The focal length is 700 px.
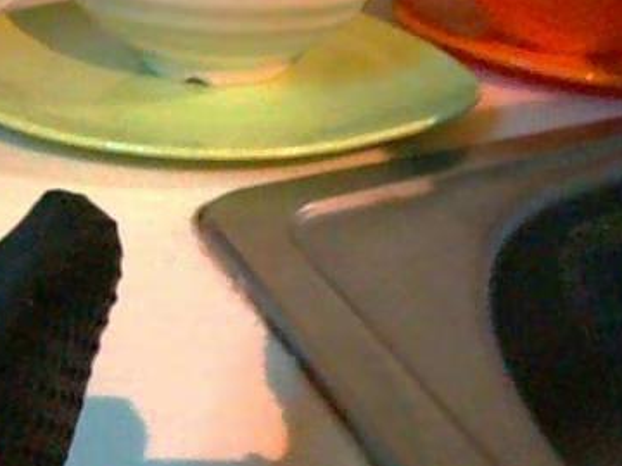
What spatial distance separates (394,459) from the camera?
0.458 ft

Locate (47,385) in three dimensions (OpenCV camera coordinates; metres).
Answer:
(-0.029, 0.016, 0.076)

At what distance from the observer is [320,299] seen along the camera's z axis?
0.592 ft

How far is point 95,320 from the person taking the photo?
90 millimetres

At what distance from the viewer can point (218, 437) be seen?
0.471 feet

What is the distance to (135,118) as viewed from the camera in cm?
25.1

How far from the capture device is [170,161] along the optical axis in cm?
23.7

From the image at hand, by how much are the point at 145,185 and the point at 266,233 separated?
48mm

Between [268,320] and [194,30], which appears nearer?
[268,320]

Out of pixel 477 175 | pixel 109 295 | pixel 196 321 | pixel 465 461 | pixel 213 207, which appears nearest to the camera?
pixel 109 295

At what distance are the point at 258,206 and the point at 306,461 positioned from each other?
94 millimetres

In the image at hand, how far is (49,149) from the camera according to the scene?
23.9cm

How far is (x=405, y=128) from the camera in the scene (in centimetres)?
23.6

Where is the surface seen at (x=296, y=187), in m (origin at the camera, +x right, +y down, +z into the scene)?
(-0.005, -0.015, 0.226)

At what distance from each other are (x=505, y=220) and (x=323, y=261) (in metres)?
0.07

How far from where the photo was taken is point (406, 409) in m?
0.15

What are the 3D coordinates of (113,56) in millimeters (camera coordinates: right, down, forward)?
(-90, -80, 307)

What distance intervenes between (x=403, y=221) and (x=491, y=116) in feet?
0.36

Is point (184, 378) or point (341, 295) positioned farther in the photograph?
point (341, 295)

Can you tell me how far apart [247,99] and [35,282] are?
0.677 feet

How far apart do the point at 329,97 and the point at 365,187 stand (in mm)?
61

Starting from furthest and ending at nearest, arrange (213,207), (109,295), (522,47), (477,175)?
(522,47) > (477,175) > (213,207) > (109,295)

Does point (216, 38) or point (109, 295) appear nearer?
point (109, 295)
